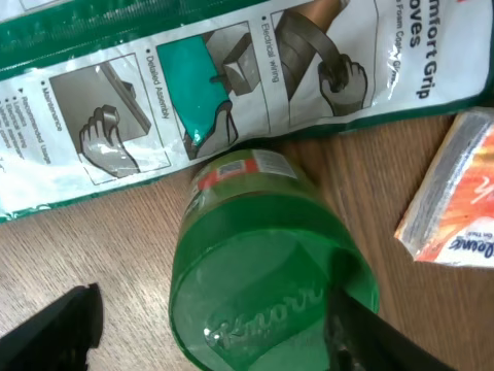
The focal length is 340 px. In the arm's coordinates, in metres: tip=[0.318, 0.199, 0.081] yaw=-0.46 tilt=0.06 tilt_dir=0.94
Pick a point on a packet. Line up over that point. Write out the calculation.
Packet: pixel (468, 223)
Where the gripper would land: (203, 294)
Error right in the image: about 0.124 m
Error up in the image: about -0.004 m
Image right, in the arm's axes = (cos(yaw), sin(yaw)) = (cos(-0.46), sin(-0.46)) = (0.896, -0.444)
Image up, in the arm's axes = (-sin(yaw), cos(yaw)) = (0.444, 0.896)
Move = error right * image right + error up * image up = 0.124 * (0.896, -0.444) + (-0.004) * (0.444, 0.896) = (0.109, -0.059) m
Goal = tip + move = (0.318, 0.199) + (0.109, -0.059) = (0.427, 0.140) m
Distance to move = sqrt(0.109^2 + (-0.059)^2) = 0.124 m
Lined up before moving (within 0.02 m)? 0.124 >= 0.02, so no
